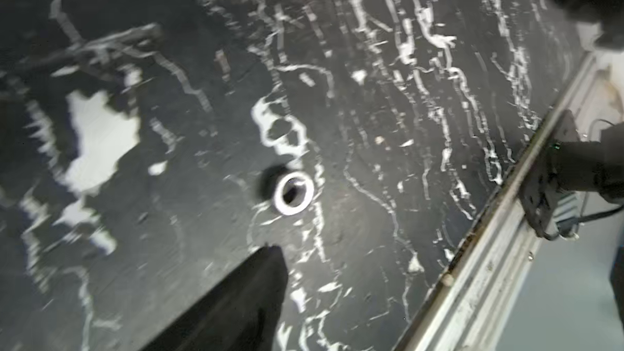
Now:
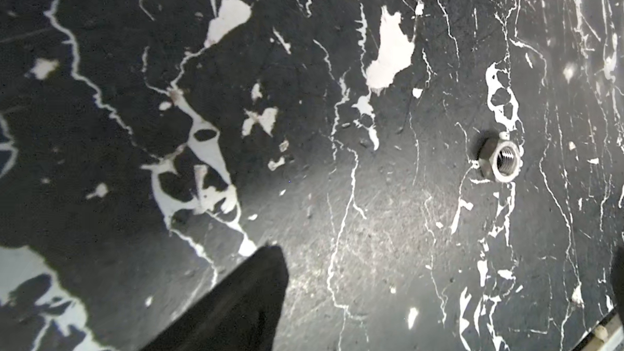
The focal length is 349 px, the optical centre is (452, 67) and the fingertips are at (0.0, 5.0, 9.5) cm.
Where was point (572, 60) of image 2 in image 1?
[361, 61]
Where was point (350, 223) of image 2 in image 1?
[97, 342]
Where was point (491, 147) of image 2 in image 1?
[273, 185]
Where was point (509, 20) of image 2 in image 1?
[271, 48]
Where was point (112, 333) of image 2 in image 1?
out of view
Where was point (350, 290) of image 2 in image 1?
out of view
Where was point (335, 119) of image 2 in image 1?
[30, 248]
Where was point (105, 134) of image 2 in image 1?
out of view
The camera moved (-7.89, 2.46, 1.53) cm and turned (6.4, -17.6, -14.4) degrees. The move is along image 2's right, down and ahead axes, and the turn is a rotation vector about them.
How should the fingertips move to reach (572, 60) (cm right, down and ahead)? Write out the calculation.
In image 1: (361, 61)
Lens distortion: small
Corrected for the turn = (361, 61) rotated by (-6.4, 17.6, 14.4) degrees = (469, 91)
Shift in x = 469 - 572 = -103 px
Pixels from centre = 469 - 452 = 17 px
Depth = (focal length · move right - pixels from centre · move ahead) / shift = (349 · (-7.89) - 17 · 1.53) / (-103) = (-2753.61 - 26.01) / (-103) = -2779.62 / (-103) = 27.0 cm
Right of the camera = (x - centre x) · depth / focal length = (572 - 452) · 27.0 / 349 = 9.3 cm
Down from the camera = (y - centre y) · depth / focal length = (60 - 67) · 27.0 / 349 = -0.5 cm
From the fingertips = (right, down, depth) - fingertips = (9.3, -0.5, 27.0) - (0.0, 5.0, 9.5) = (9.3, -5.5, 17.5) cm
Would closing now pinch that exact spot? no
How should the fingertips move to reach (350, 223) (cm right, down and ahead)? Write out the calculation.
In image 1: (97, 342)
Lens distortion: small
Corrected for the turn = (97, 342) rotated by (-6.4, 17.6, 14.4) degrees = (204, 261)
Shift in x = 204 - 350 = -146 px
Pixels from centre = 204 - 452 = -248 px
Depth = (focal length · move right - pixels from centre · move ahead) / shift = (349 · (-7.89) - (-248) · 1.53) / (-146) = (-2753.61 - (-379.44)) / (-146) = -2374.17 / (-146) = 16.3 cm
Right of the camera ≈ -4.7 cm
Down from the camera ≈ 6.8 cm
From the fingertips = (right, down, depth) - fingertips = (-4.7, 6.8, 16.3) - (0.0, 5.0, 9.5) = (-4.7, 1.8, 6.8) cm
Would closing now pinch that exact spot? no
